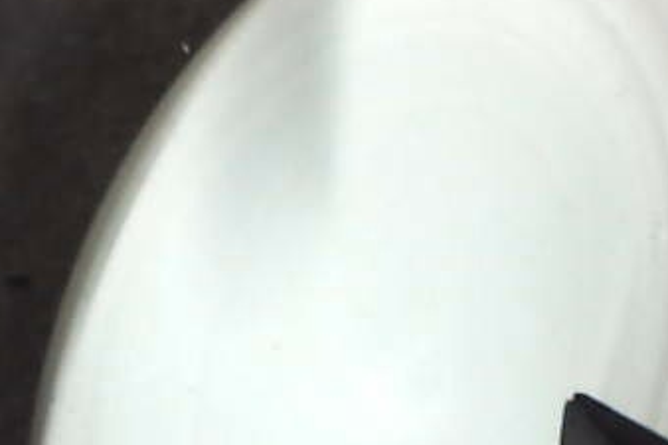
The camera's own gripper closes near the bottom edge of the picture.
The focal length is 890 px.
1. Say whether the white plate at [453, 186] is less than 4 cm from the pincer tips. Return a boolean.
false
